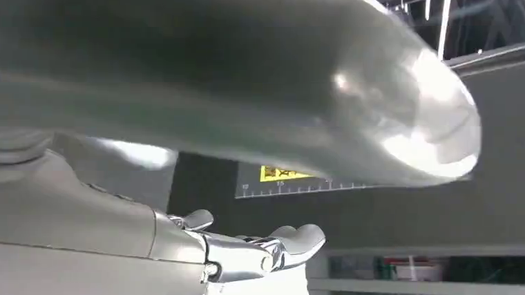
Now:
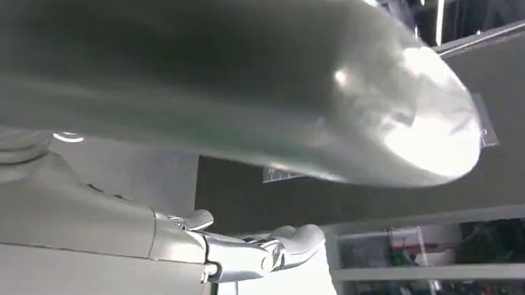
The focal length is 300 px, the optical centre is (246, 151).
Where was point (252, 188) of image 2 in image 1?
[226, 203]
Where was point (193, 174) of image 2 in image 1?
[169, 183]
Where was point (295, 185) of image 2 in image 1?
[268, 204]
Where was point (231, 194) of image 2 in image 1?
[205, 207]
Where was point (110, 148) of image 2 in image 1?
[78, 155]
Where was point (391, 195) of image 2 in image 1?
[363, 223]
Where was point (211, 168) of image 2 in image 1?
[187, 178]
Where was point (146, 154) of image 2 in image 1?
[118, 161]
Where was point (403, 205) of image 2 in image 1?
[374, 235]
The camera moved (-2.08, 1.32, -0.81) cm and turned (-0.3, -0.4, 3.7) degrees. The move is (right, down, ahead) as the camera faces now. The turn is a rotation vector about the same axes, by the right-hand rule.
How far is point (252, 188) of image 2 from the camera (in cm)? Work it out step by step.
Match in image 1: (226, 203)
Lens distortion: small
Without the rotation = (226, 203) rotated by (0.3, 0.4, -3.7) degrees = (231, 202)
Shift in x = 231 - 252 = -21 px
Pixels from centre = 231 - 246 = -15 px
Depth = (focal length × move right - pixels from centre × move ahead) / shift = (300 × (-2.08) - (-15) × (-0.81)) / (-21) = (-624 - 12.15) / (-21) = -636.15 / (-21) = 30.3 cm
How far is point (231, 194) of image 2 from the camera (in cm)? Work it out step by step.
Match in image 1: (205, 207)
Lens distortion: small
Without the rotation = (205, 207) rotated by (0.3, 0.4, -3.7) degrees = (211, 208)
Shift in x = 211 - 231 = -20 px
Pixels from centre = 211 - 246 = -35 px
Depth = (focal length × move right - pixels from centre × move ahead) / shift = (300 × (-2.08) - (-35) × (-0.81)) / (-20) = (-624 - 28.35) / (-20) = -652.35 / (-20) = 32.6 cm
